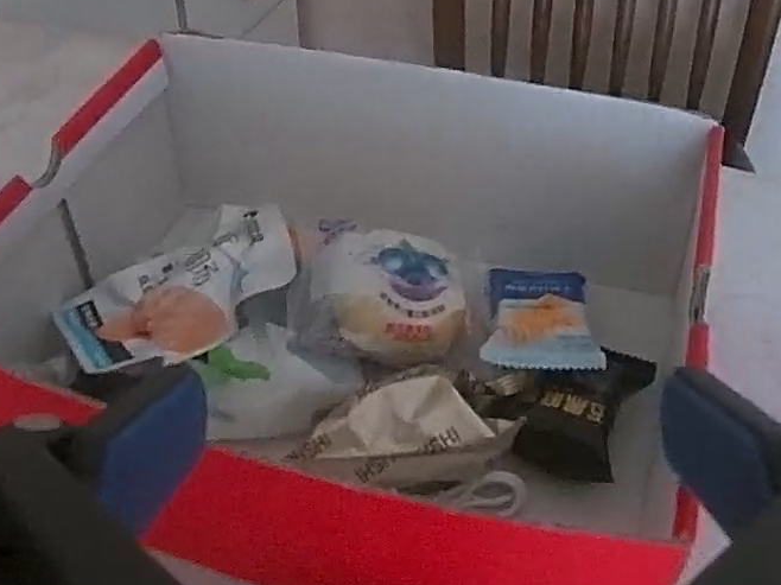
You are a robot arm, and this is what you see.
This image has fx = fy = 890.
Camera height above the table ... 0.318 meters
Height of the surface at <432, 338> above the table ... 0.032 meters
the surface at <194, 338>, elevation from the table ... 0.045 meters
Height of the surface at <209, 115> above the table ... 0.066 meters
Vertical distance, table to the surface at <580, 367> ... 0.044 meters
